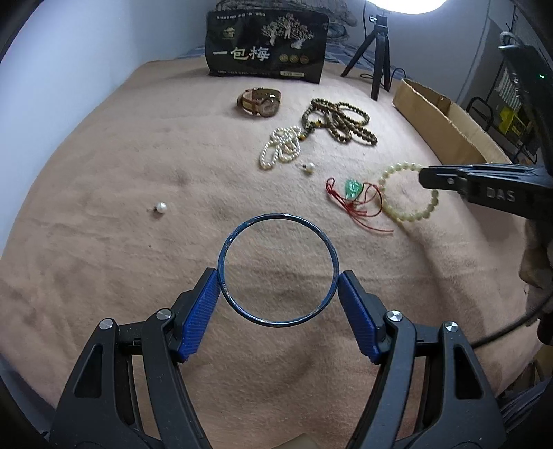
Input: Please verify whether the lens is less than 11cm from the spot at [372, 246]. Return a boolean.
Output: False
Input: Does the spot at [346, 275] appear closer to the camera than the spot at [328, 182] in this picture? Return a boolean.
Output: True
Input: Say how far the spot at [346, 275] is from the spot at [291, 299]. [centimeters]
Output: 4.3
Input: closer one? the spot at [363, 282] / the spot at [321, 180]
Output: spot at [363, 282]
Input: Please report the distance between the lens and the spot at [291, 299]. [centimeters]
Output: 13.1
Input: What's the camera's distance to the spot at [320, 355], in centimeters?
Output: 11.0
